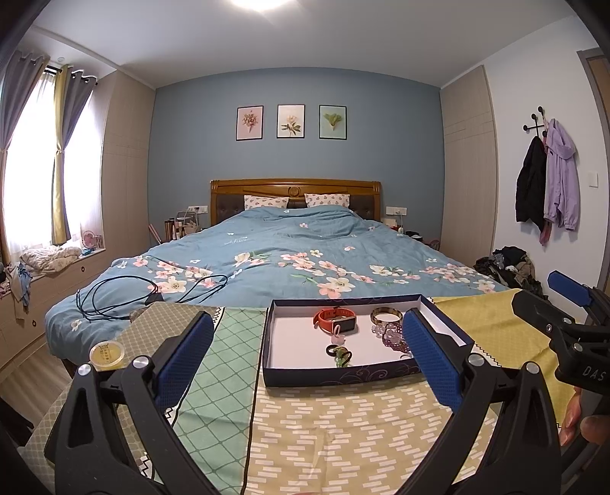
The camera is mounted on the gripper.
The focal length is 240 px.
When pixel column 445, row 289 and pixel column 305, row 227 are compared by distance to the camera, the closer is pixel column 445, row 289.
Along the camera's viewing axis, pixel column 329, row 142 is 2.3 metres out.
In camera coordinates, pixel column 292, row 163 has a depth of 2.4 metres.
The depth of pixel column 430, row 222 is 2.5 metres.
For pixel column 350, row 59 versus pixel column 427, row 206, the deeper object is pixel column 427, row 206.
